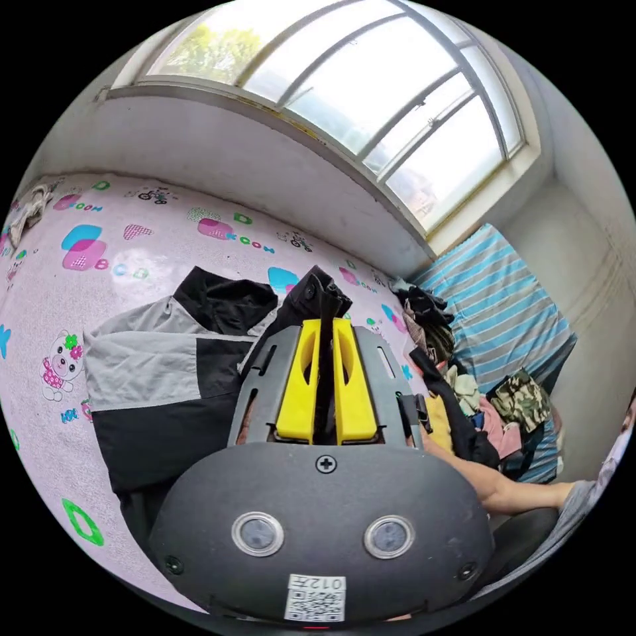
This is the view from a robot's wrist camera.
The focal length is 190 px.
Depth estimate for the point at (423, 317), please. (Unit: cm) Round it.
103 centimetres
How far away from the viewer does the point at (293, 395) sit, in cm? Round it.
7 centimetres
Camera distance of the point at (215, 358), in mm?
309 millimetres
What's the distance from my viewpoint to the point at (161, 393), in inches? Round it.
8 inches
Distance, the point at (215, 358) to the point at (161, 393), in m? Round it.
0.12 metres
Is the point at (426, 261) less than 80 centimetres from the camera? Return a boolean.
false
